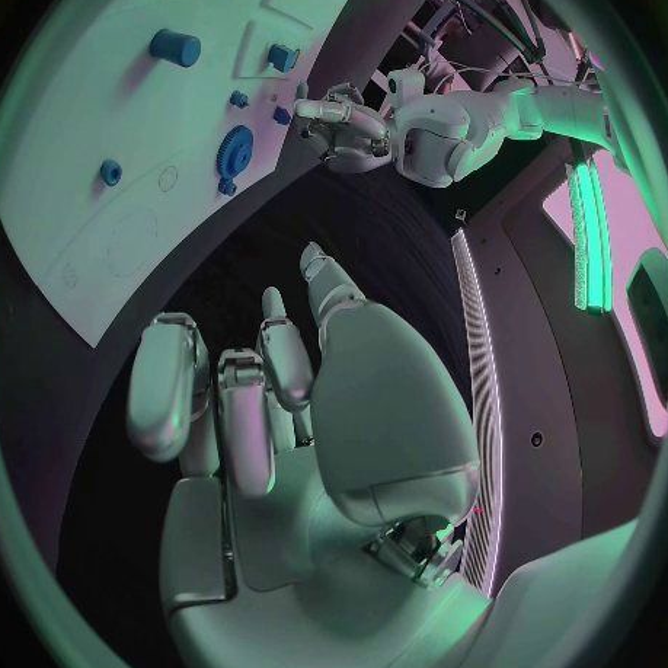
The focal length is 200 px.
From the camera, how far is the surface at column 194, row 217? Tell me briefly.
The camera is 7.9 inches from the surface at column 194, row 217.
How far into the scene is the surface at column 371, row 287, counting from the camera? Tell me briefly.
That's 40.3 inches.
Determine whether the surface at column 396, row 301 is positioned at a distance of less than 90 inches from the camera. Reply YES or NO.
YES.
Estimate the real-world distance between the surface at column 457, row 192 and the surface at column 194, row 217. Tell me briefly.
Straight line: 121.8 inches.
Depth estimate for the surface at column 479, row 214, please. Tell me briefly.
I'd say 86.0 inches.
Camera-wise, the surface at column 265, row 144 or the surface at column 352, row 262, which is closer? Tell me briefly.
The closer one is the surface at column 265, row 144.
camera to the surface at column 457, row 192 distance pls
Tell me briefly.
It's about 84.5 inches away.
